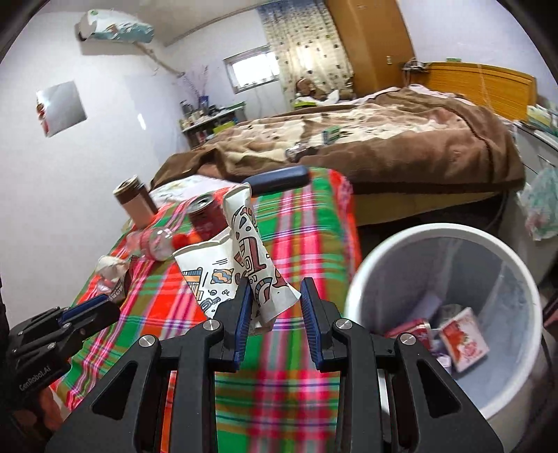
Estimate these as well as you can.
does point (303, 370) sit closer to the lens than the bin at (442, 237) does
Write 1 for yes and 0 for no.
1
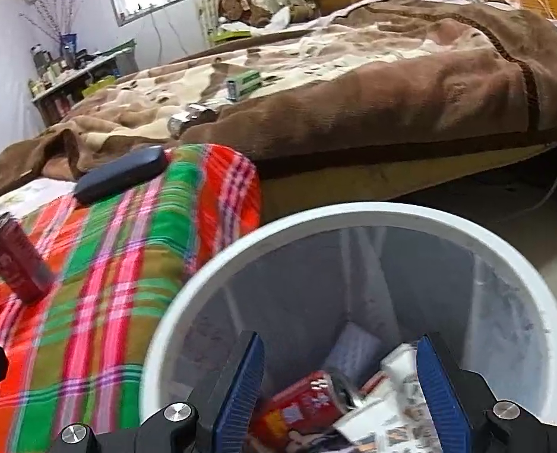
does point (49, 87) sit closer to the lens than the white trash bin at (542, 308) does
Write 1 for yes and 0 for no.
0
